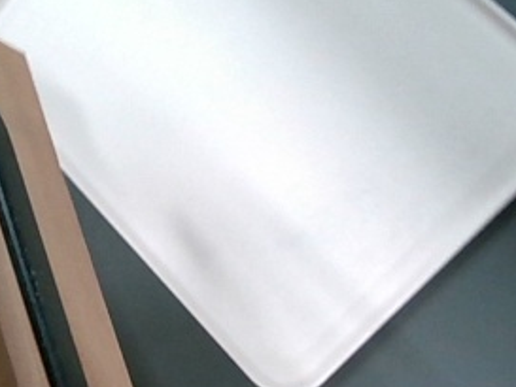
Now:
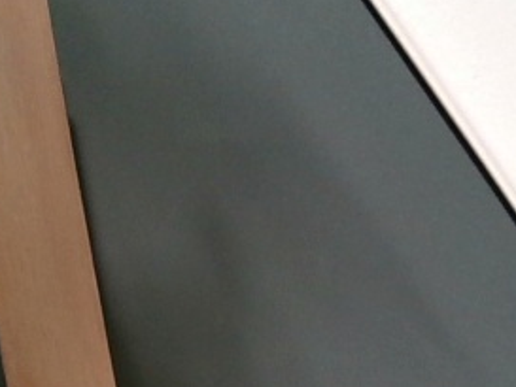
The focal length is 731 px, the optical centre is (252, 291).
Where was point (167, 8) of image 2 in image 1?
out of view
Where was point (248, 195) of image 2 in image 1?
hidden
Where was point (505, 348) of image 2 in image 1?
[176, 369]
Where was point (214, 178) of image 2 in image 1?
out of view
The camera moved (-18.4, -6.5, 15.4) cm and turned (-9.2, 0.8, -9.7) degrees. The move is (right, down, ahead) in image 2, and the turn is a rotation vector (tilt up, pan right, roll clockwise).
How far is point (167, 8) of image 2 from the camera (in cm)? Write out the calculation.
Match in image 1: out of view, so can't triangulate
Depth by eye ≈ 38.5 cm
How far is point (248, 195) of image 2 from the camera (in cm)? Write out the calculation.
Match in image 1: hidden, so can't triangulate
Depth by eye ≈ 38.3 cm
